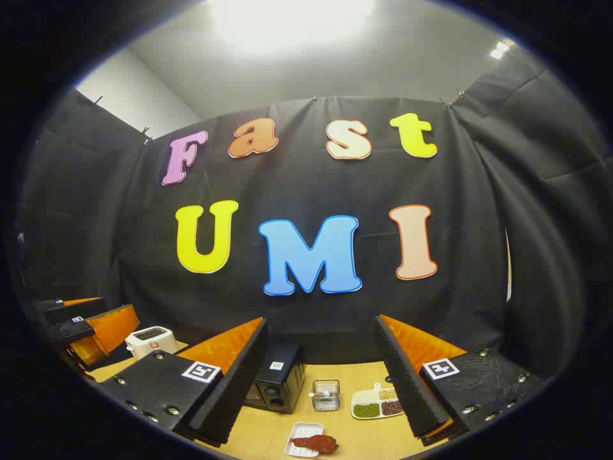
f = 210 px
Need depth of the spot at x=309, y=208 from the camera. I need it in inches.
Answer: Approx. 28.4 inches.
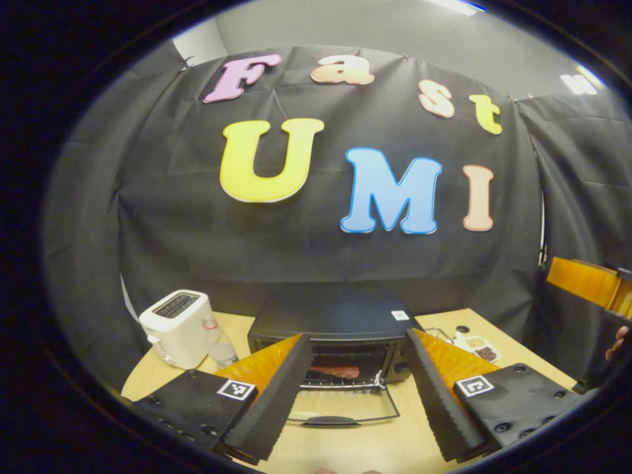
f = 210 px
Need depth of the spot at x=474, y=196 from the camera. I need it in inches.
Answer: Approx. 25.2 inches.
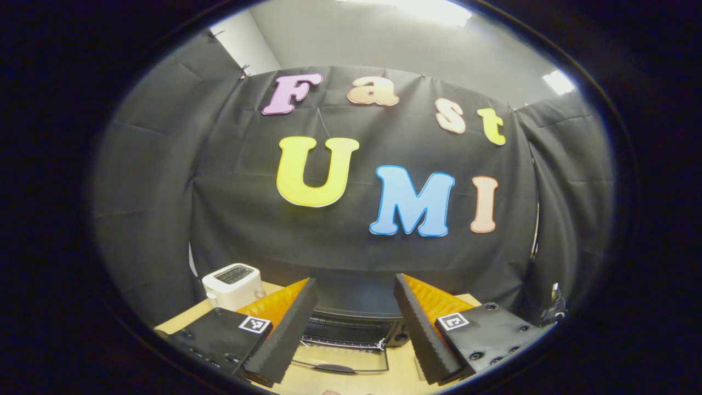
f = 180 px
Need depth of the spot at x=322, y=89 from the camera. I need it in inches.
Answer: Approx. 27.2 inches.
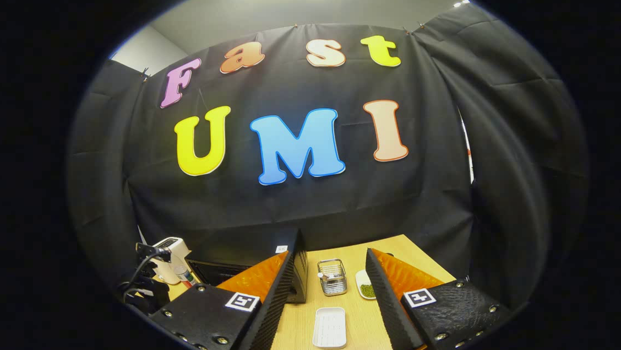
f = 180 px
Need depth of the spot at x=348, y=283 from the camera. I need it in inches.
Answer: Approx. 17.0 inches.
